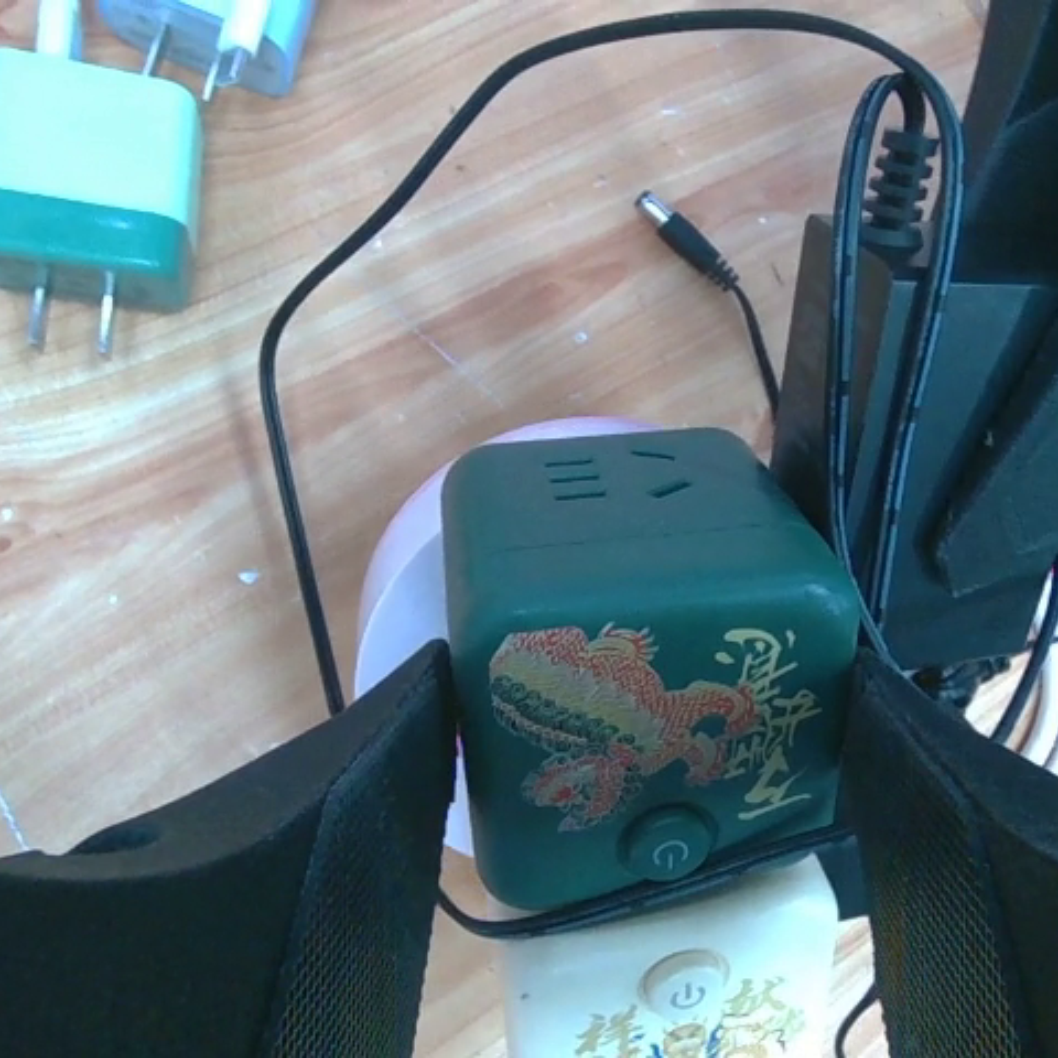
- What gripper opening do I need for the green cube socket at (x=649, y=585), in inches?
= 2.1
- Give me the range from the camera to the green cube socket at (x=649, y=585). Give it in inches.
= 4.9
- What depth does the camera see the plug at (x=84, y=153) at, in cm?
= 19.5
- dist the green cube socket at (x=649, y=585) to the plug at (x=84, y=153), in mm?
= 161
